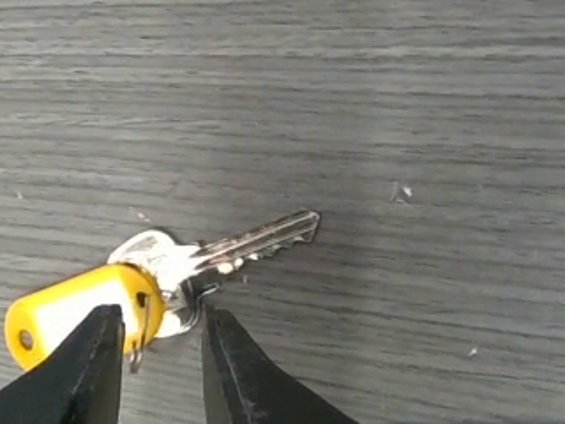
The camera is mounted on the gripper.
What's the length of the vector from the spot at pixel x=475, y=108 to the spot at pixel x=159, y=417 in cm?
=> Somewhere around 10.1 centimeters.
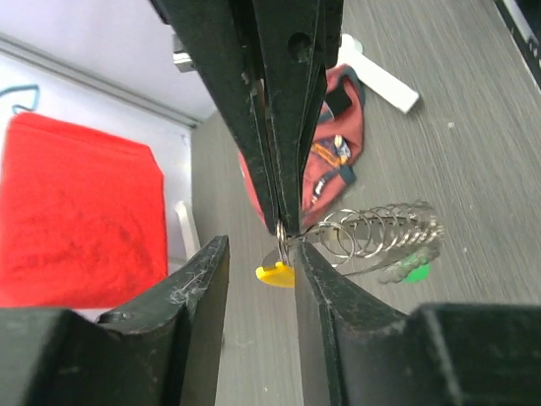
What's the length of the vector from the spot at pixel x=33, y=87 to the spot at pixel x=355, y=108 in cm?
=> Somewhere around 66.1 centimeters.
